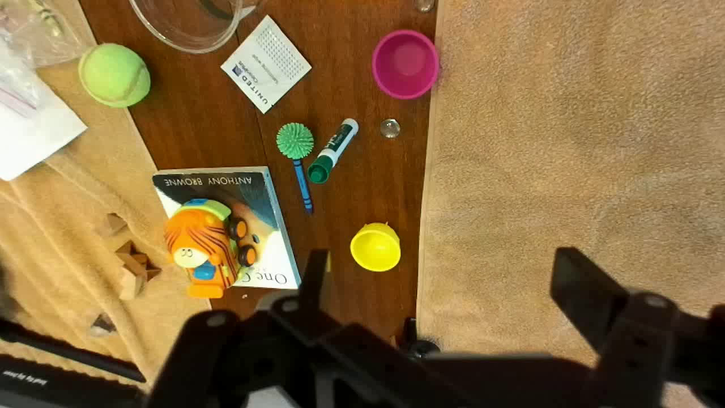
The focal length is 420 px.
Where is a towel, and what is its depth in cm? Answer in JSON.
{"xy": [575, 162], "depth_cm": 41.6}
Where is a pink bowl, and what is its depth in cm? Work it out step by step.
Pixel: (406, 54)
Endpoints: (405, 30), (405, 98)
Apparent size = 98 - 30 = 68 px
Actual size: about 6.0 cm
Distance = focal length * actual size / apparent size = 420 * 6.0 / 68 = 37.1 cm
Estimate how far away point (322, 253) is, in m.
0.152
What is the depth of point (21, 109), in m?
0.484
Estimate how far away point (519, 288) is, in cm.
51.4
